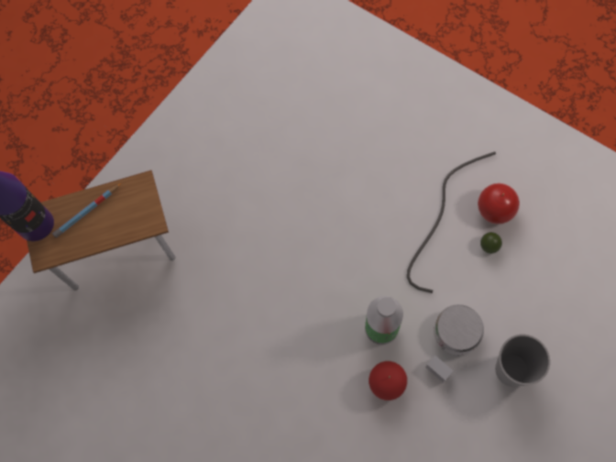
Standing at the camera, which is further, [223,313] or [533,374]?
[223,313]

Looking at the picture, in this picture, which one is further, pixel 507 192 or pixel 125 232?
pixel 507 192

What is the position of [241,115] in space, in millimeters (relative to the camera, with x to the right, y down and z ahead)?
(-132, -229, 1473)

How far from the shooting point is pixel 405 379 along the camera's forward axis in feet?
4.03

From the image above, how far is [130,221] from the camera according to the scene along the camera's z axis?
4.069ft

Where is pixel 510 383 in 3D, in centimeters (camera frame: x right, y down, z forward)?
(33.7, 25.5, 121.6)

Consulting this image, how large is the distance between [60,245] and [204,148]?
353 millimetres

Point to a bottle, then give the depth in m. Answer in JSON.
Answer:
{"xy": [8, 199], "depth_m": 1.101}

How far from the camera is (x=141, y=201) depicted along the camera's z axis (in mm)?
1253

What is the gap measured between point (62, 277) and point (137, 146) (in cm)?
31.1

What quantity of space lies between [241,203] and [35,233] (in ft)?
1.22

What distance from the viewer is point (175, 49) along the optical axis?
2.42 metres

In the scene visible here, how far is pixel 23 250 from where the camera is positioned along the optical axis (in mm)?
2191

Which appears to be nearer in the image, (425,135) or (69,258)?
(69,258)

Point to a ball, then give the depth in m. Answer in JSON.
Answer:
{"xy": [490, 242], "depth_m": 1.317}

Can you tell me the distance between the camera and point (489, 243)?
4.323 feet

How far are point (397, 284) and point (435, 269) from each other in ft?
0.25

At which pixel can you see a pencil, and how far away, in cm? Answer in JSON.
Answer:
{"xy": [84, 212], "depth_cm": 123.9}

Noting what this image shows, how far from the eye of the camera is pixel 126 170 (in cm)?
144.0

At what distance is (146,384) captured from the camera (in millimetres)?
1291
